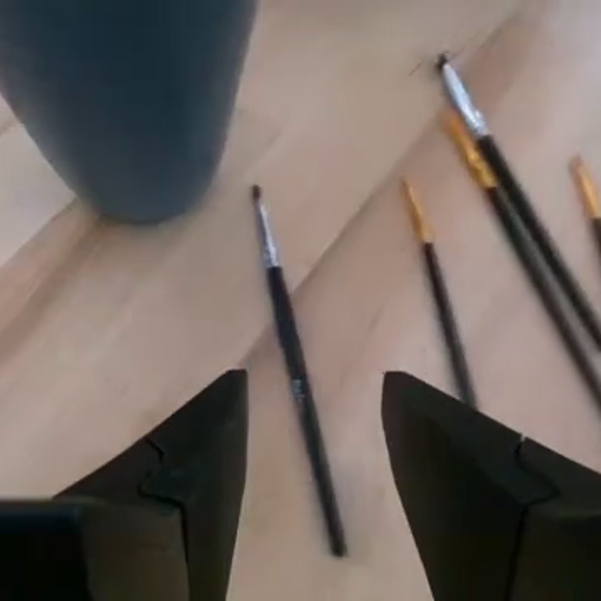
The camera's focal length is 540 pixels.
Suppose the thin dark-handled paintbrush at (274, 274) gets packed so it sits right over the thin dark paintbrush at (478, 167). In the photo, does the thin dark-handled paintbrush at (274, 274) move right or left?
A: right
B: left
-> A
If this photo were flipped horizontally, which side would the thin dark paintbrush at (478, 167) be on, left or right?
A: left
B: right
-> A
